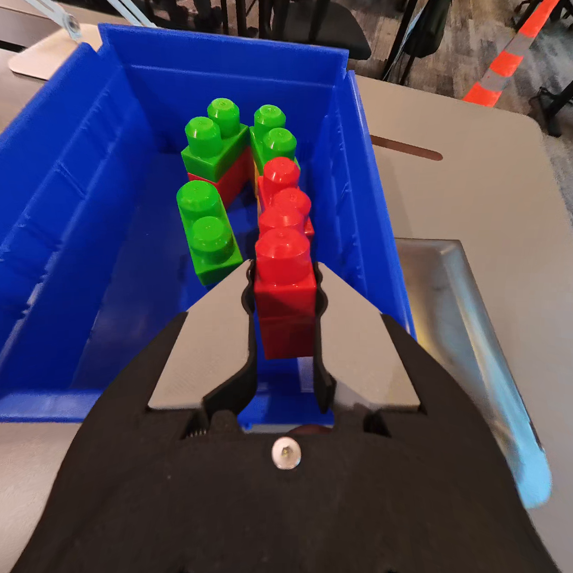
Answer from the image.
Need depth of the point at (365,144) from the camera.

Close to 158 millimeters.

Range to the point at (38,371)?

That's 148 millimeters.

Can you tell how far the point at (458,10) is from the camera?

The camera is 2853 millimeters from the point at (458,10).

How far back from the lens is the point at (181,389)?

About 66 millimeters from the camera.

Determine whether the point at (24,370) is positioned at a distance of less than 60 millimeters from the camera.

Nope

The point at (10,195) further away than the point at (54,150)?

Nope

